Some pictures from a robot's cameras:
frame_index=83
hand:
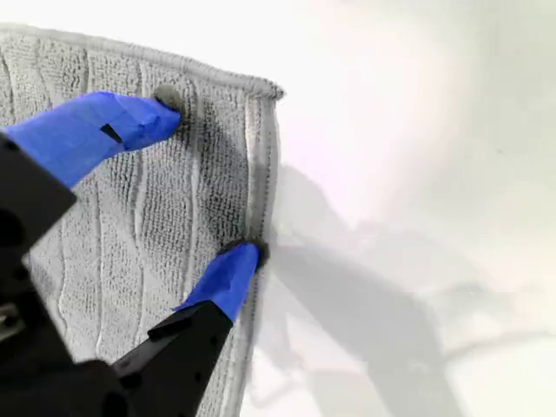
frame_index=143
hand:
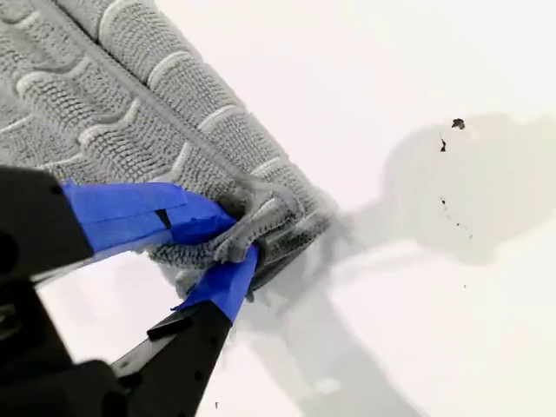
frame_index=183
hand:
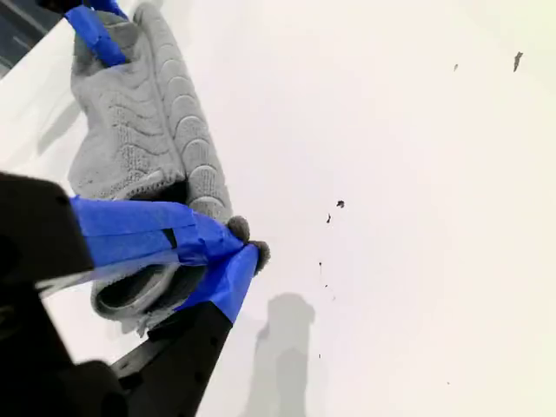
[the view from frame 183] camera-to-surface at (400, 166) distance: 16.4cm
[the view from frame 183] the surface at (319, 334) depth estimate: 15.6cm
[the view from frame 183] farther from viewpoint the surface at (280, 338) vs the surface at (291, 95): The surface at (291, 95)
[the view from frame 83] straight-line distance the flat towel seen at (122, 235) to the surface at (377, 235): 10.8cm
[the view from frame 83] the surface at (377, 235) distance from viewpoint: 12.9cm
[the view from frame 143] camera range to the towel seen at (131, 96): 15.1cm
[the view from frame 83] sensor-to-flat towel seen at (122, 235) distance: 17.0cm
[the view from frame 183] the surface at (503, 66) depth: 15.6cm
